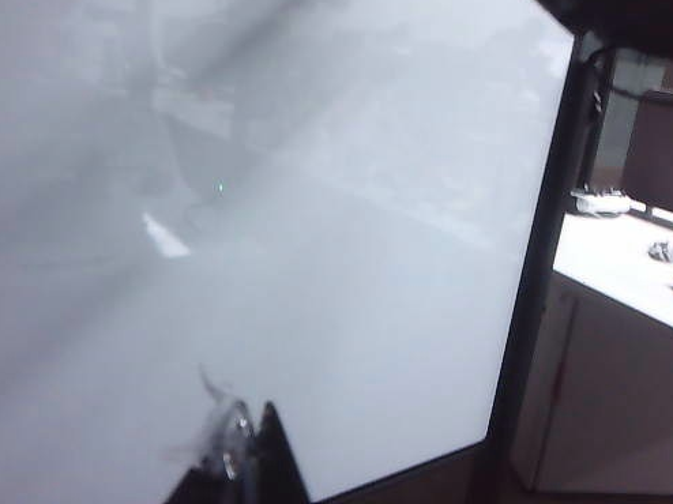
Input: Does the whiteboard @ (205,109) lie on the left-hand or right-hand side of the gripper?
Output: It's left for the whiteboard @ (205,109).
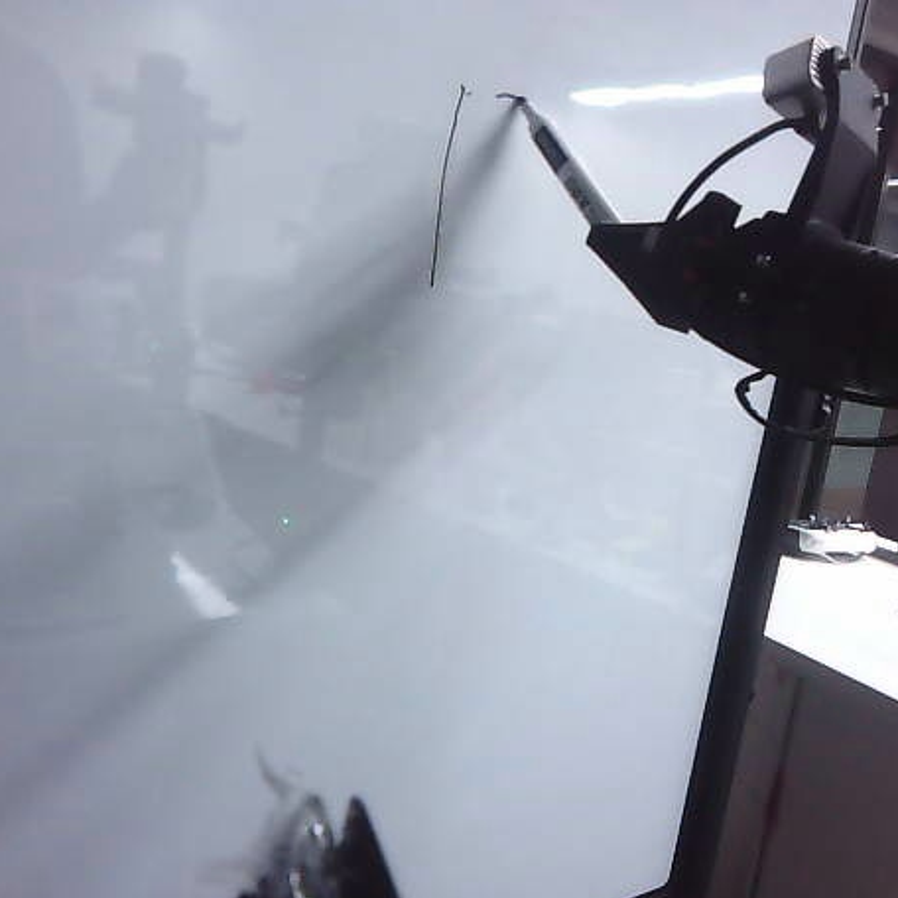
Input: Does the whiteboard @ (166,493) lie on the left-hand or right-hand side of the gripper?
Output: It's left for the whiteboard @ (166,493).
